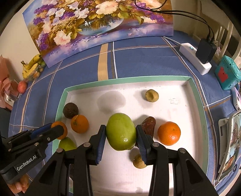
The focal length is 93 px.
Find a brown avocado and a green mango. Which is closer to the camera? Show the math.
Brown avocado: at (70, 110), depth: about 16.7 cm
Green mango: at (121, 131), depth: about 9.5 cm
Comparison: 9.5 < 16.7
Closer: green mango
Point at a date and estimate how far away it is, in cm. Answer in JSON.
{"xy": [149, 125], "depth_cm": 13.3}
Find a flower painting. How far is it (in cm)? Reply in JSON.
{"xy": [96, 25], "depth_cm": 23.2}
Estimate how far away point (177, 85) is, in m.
0.172
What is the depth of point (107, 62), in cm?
23.2
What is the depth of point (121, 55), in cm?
23.6
